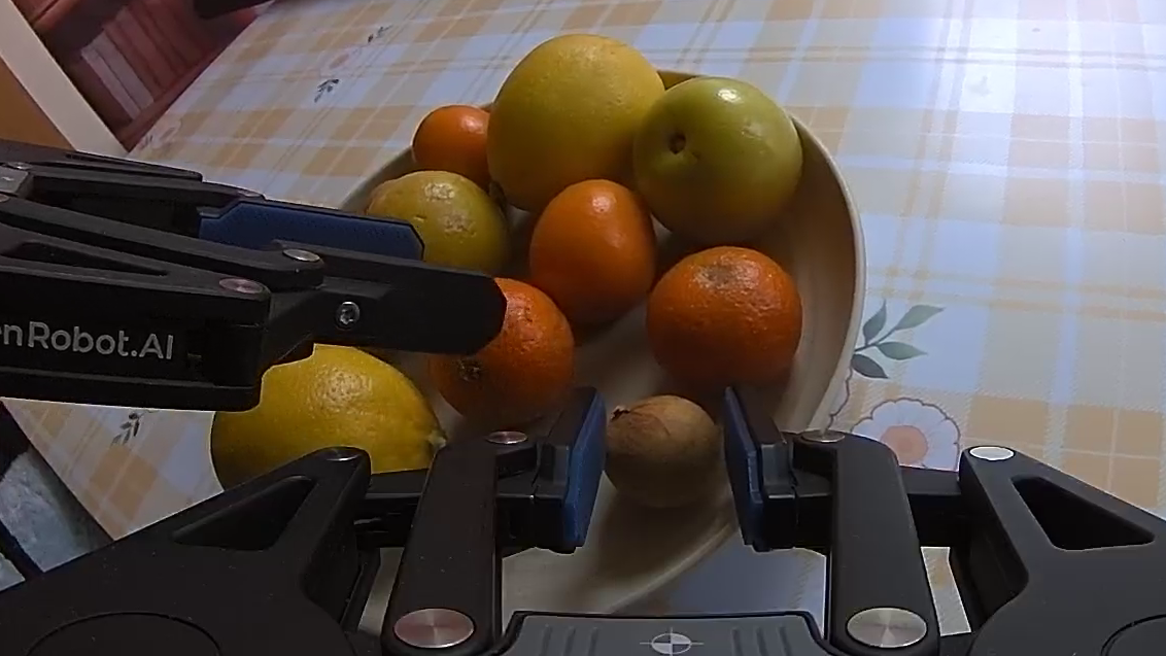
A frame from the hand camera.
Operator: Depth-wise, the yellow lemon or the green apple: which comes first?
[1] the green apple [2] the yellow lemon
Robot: [2]
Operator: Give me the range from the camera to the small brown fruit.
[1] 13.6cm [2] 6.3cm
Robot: [1]
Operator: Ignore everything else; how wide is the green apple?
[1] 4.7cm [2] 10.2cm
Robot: [1]
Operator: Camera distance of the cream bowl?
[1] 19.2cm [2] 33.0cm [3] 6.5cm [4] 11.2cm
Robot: [1]
